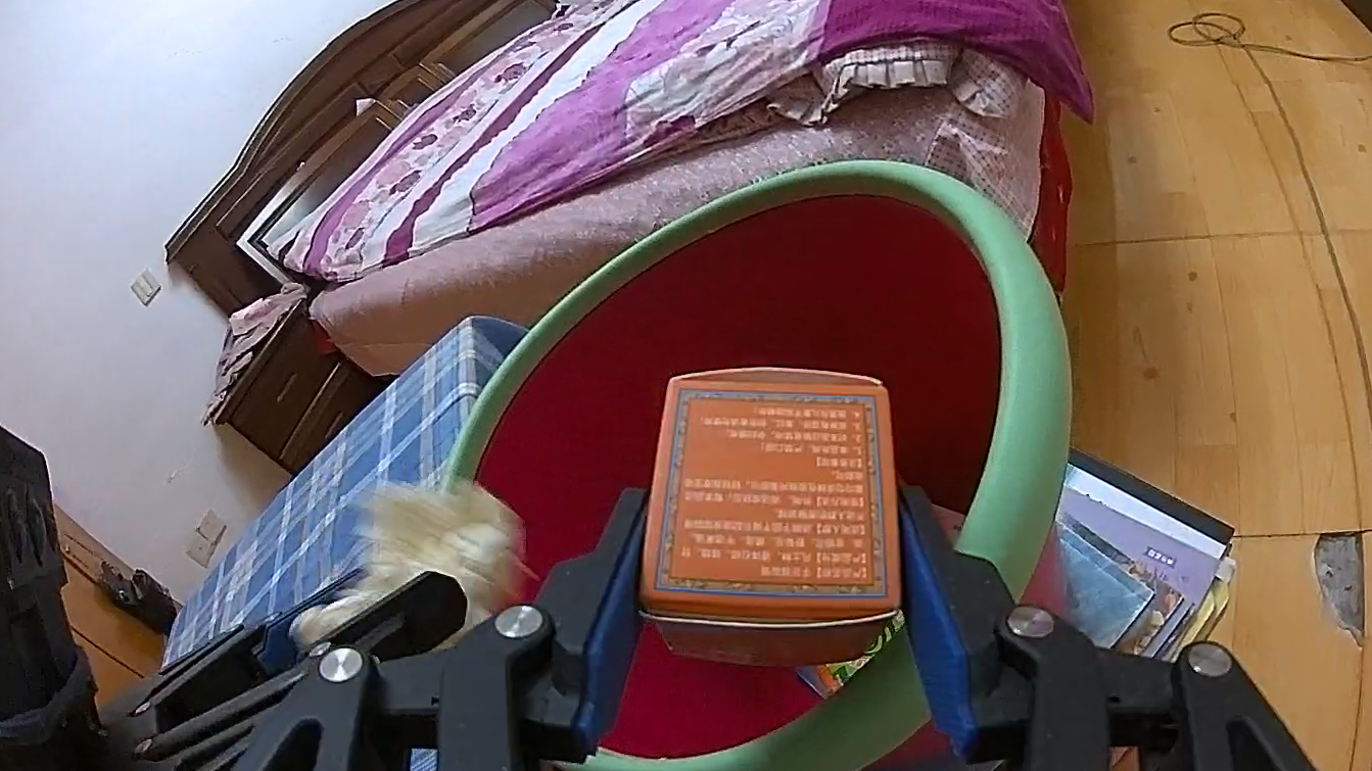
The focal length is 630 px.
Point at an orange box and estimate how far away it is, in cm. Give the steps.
Location: (768, 494)
Edges: (646, 517), (899, 517)
Apparent span = 899 - 646 = 253 px
Physical span ≈ 4.3 cm
Depth = focal length · physical span / apparent span = 630 · 4.3 / 253 = 10.7 cm
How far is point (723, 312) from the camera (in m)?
0.316
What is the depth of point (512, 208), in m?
0.892
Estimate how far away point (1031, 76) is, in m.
0.466
